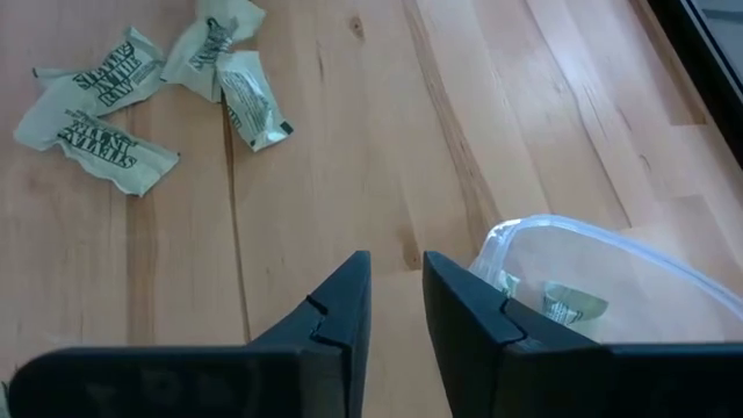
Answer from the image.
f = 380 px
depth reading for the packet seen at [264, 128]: 18.5 centimetres
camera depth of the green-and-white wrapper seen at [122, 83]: 17.5 centimetres
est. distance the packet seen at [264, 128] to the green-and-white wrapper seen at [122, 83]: 6.8 centimetres
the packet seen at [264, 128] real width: 2.4 centimetres
